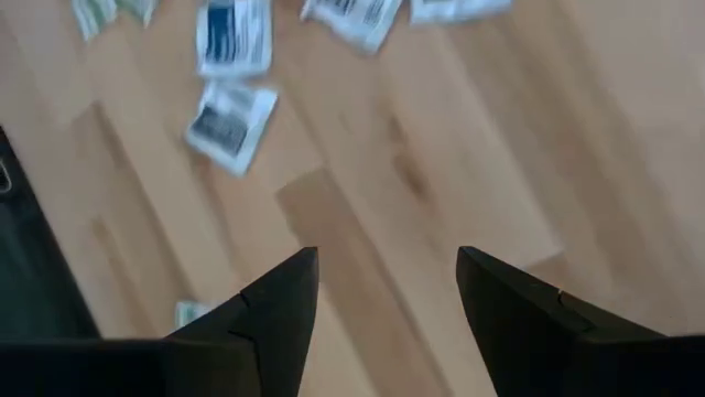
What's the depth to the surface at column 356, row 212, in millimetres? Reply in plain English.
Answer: Measured from the camera, the surface at column 356, row 212 is 210 millimetres away.
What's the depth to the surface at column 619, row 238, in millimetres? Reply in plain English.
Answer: Measured from the camera, the surface at column 619, row 238 is 177 millimetres away.
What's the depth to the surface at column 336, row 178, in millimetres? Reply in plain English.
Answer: Measured from the camera, the surface at column 336, row 178 is 211 millimetres away.
